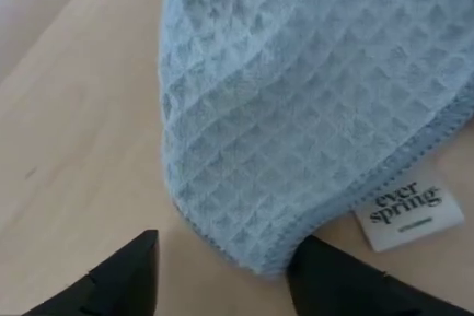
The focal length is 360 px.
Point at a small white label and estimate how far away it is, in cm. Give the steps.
Pixel: (406, 215)
Opposite edges: (362, 231), (447, 188)
Span in the image = √((447 - 362)² + (231 - 188)²) = 95 px
Actual span ≈ 2.7 cm
Depth = focal length × actual span / span in the image = 360 × 2.7 / 95 = 10.2 cm
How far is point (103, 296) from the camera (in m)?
0.065
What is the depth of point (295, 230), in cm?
9.8
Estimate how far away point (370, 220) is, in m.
0.108
